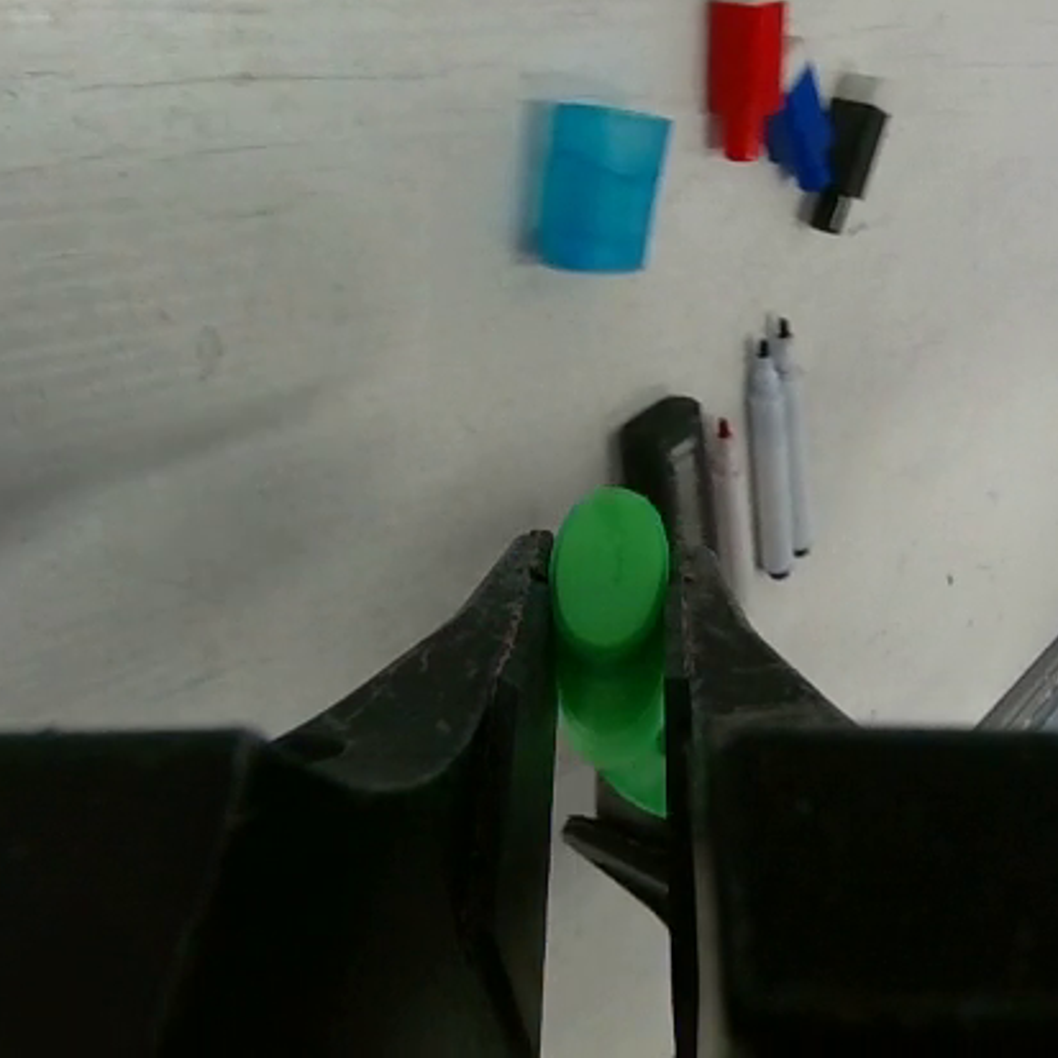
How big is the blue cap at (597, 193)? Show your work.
Actual size ~ 3.0 cm
Opposite edges: (585, 270), (612, 109)
Size in pixels = sqrt((612 - 585)**2 + (270 - 109)**2) = 163 px
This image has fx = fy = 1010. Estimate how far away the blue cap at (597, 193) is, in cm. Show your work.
Distance = focal length * actual size / size in pixels = 1010 * 3.0 / 163 = 18.6 cm
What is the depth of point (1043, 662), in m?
0.719
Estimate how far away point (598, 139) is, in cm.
18.5
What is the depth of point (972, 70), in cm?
31.7
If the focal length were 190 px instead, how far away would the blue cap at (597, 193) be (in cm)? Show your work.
Distance = focal length * actual size / size in pixels = 190 * 3.0 / 163 = 3.5 cm
